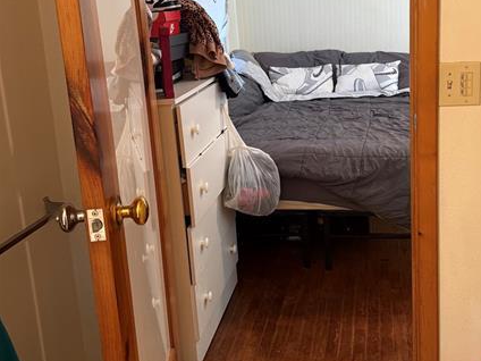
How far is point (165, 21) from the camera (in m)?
1.969
